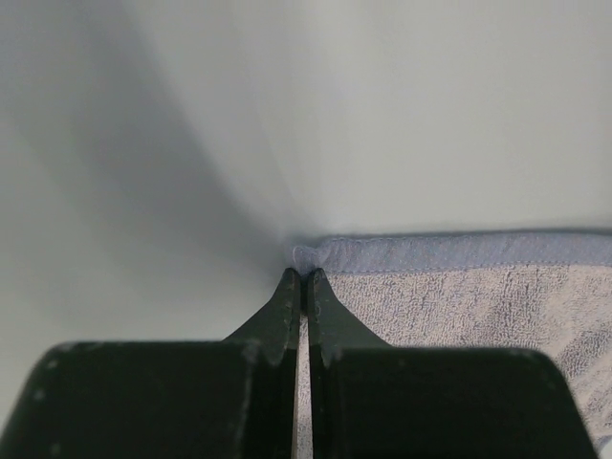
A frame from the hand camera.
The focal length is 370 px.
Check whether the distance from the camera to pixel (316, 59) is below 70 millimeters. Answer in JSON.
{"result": false}
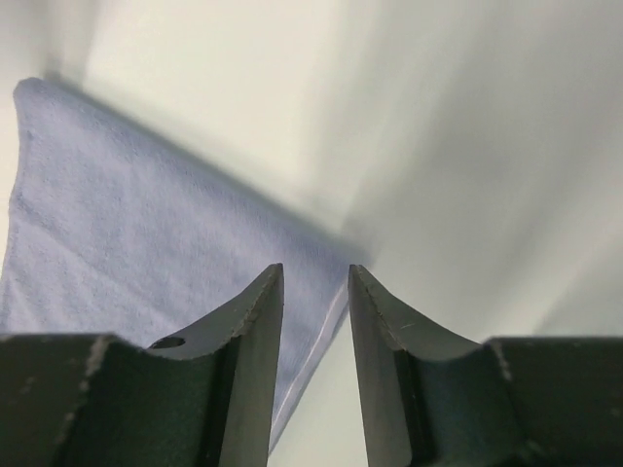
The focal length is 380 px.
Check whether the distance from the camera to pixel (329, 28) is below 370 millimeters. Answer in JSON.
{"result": true}
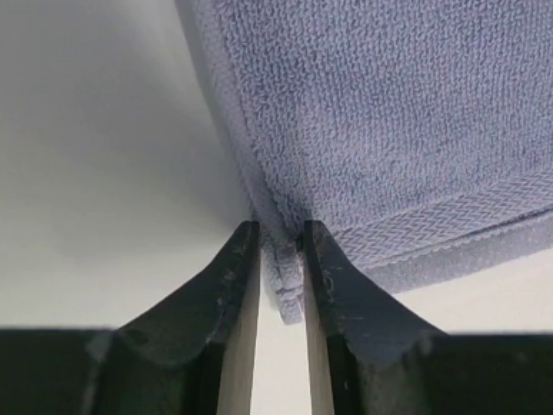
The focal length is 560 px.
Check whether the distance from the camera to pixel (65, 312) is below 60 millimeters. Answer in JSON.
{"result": false}
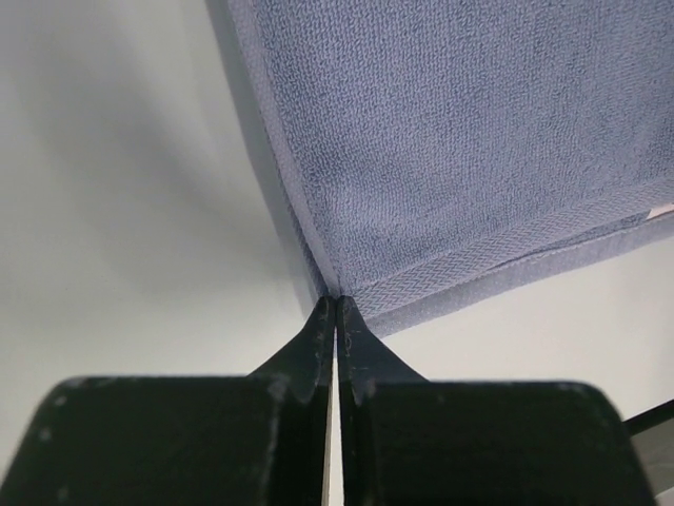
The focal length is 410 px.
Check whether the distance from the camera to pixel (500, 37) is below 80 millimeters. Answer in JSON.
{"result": false}
